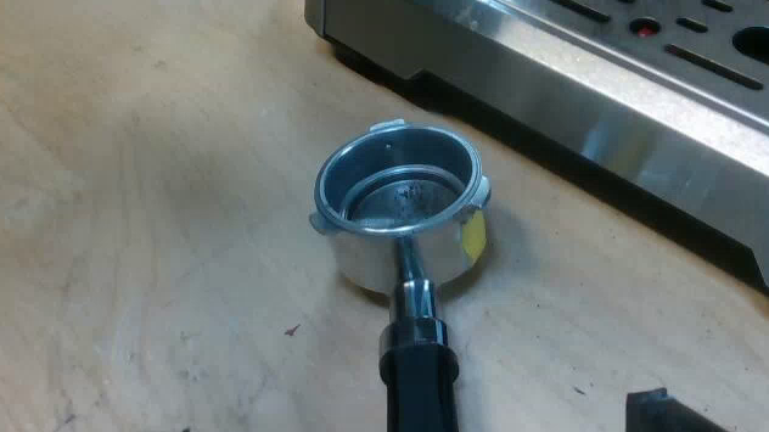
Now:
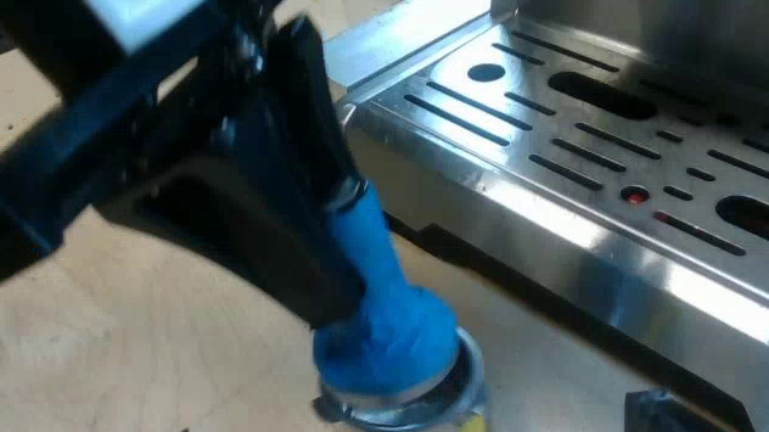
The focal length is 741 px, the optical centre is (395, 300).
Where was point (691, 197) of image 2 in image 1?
[706, 29]
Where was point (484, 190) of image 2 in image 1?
[479, 26]
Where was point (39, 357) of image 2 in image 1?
[6, 221]
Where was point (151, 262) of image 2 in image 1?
[121, 121]
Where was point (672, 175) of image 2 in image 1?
[686, 6]
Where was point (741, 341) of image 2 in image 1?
[754, 180]
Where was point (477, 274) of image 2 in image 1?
[471, 128]
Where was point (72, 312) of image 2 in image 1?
[39, 174]
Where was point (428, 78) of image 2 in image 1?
out of view
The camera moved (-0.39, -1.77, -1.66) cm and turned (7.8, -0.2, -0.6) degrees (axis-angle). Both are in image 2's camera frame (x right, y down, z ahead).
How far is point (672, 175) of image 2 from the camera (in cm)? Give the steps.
Same point in image 1: (686, 6)
Lens distortion: small
With the camera's turn undone = (686, 6) rotated by (-7.8, 0.2, 0.6) degrees = (679, 120)
Parallax in y = 120 - 175 = -55 px
Pixels from centre = 120 - 300 = -180 px
Depth = (focal length * move down - pixels from centre * move ahead) / parallax = (741 * (-1.77) - (-180) * (-1.66)) / (-55) = (-1311.57 - 298.8) / (-55) = -1610.37 / (-55) = 29.3 cm
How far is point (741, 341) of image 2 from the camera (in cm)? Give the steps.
Same point in image 1: (754, 180)
Lens distortion: small
With the camera's turn undone = (754, 180) rotated by (-7.8, 0.2, 0.6) degrees = (753, 286)
Parallax in y = 286 - 341 = -55 px
Pixels from centre = 286 - 300 = -14 px
Depth = (focal length * move down - pixels from centre * move ahead) / parallax = (741 * (-1.77) - (-14) * (-1.66)) / (-55) = (-1311.57 - 23.24) / (-55) = -1334.81 / (-55) = 24.3 cm
